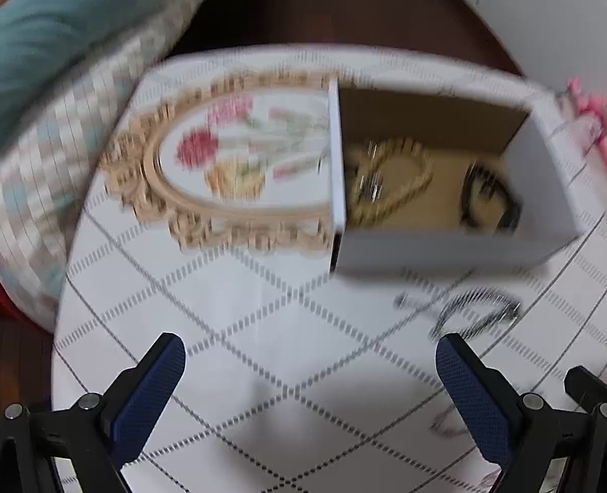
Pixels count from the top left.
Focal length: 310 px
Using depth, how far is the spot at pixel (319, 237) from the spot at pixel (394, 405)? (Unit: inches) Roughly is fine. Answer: The distance is about 5 in.
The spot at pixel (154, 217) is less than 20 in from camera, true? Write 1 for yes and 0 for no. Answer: 1
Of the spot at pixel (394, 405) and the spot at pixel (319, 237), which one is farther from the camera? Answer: It's the spot at pixel (319, 237).
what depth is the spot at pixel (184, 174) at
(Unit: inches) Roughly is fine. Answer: Estimated at 10 in.
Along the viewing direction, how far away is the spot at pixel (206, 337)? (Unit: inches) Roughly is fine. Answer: That's 8 in.
